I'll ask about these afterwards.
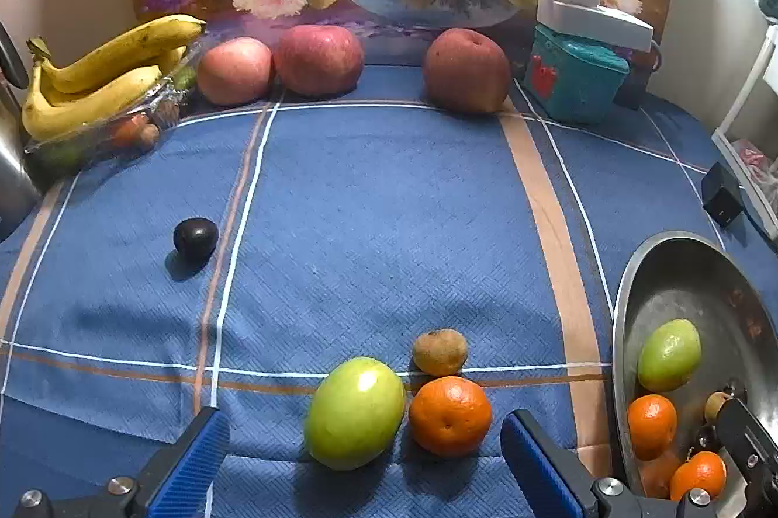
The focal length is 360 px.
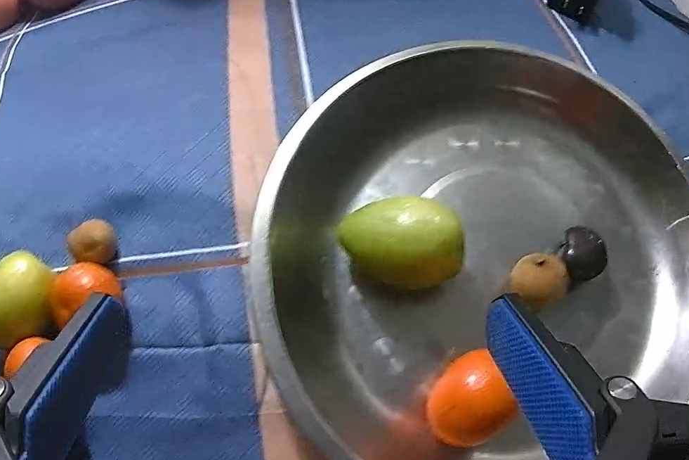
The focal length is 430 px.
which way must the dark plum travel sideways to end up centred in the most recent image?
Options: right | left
left
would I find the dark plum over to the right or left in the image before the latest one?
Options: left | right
left
